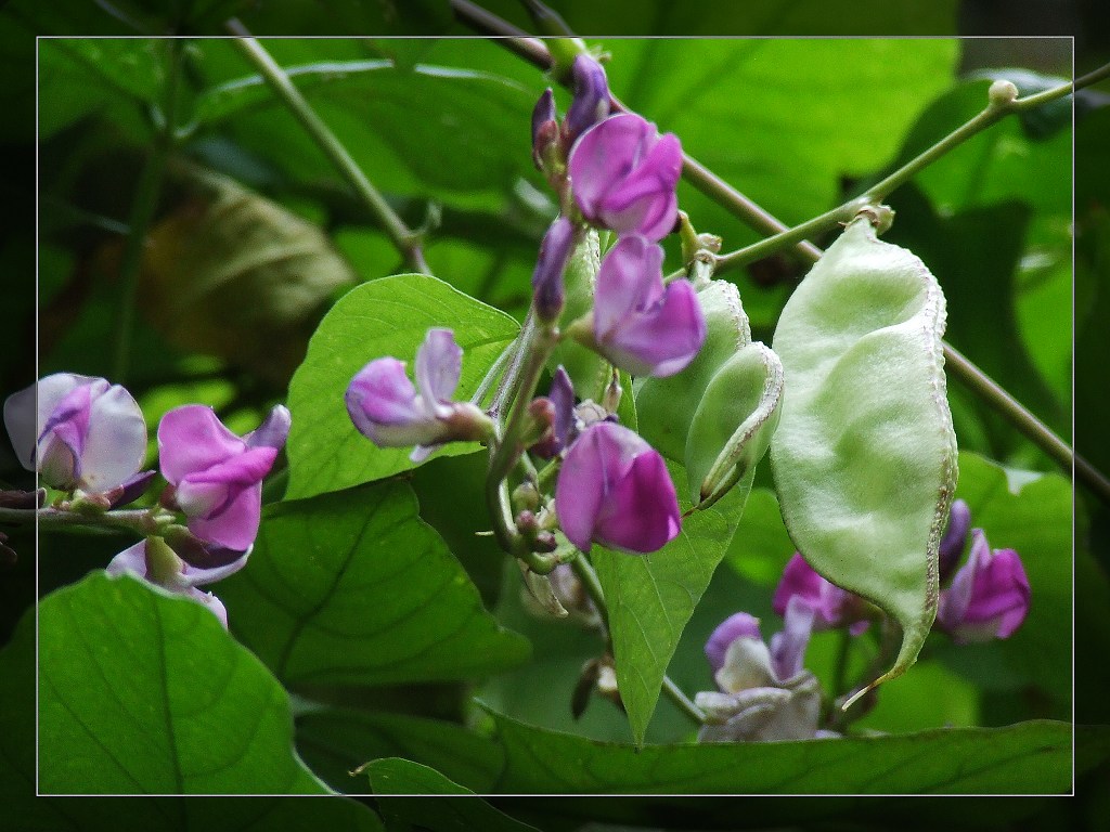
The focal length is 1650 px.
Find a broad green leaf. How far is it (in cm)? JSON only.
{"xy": [805, 764], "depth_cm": 23.8}
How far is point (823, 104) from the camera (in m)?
0.31
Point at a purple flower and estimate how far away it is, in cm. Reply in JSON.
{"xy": [219, 471], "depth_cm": 21.5}
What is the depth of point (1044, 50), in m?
0.27
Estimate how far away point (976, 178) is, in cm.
31.8
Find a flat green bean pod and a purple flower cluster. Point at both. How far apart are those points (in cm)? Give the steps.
Flat green bean pod: pixel (867, 428), depth ≈ 20.7 cm
Purple flower cluster: pixel (612, 328), depth ≈ 19.5 cm
Gap in the image plane ≈ 3.4 cm
Depth gap = 20.7 - 19.5 = 1.2 cm
Distance = √(gap in the image plane² + depth gap²) = √(3.4² + 1.2²) = 3.6 cm
